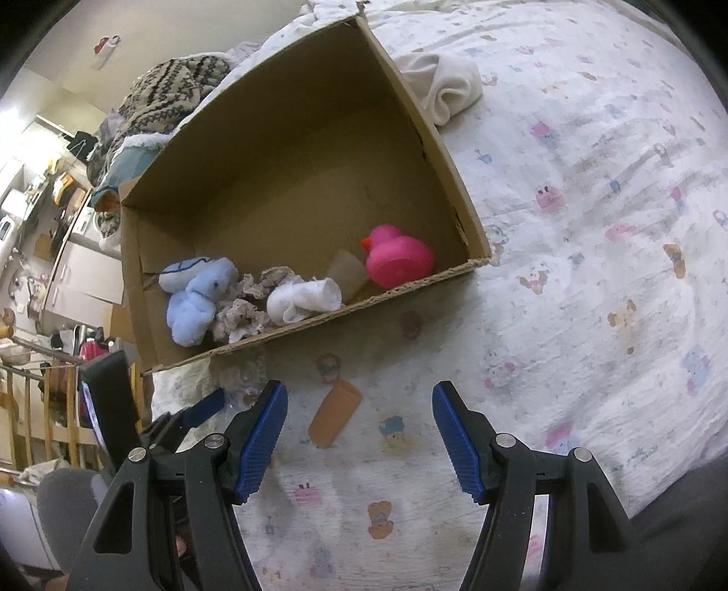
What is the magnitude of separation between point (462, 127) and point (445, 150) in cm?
16.7

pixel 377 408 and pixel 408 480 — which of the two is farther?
pixel 377 408

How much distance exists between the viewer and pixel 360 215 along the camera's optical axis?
0.714 feet

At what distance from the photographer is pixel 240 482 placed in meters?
0.063

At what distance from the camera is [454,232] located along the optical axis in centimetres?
18.8

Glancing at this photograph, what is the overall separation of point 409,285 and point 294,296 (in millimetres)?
104

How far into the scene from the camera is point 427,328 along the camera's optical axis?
184 millimetres

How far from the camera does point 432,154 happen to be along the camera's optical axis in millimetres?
133

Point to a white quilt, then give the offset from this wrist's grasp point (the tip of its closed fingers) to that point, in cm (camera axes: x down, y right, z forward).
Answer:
(592, 227), offset (-10.1, 17.0, 1.9)

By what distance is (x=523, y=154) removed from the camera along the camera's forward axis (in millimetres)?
180

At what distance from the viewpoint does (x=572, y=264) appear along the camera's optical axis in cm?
15.3

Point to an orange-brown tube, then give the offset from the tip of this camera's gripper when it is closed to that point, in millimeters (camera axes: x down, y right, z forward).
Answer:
(336, 412), offset (35, -20, 68)

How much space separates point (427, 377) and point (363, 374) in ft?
0.158

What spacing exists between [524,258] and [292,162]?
22.0cm

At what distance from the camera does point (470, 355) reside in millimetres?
159

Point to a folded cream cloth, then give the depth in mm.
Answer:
(446, 87), 179 mm

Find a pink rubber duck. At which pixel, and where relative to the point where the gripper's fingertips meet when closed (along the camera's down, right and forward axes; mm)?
[398,262], offset (-70, 22, 45)

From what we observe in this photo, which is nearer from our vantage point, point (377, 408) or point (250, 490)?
point (250, 490)

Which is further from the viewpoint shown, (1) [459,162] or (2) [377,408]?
(1) [459,162]

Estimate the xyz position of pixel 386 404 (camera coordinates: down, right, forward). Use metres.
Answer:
(0.059, 0.016, 0.179)

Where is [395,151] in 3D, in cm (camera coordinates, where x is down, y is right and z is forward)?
(-13.6, 2.8, 20.3)
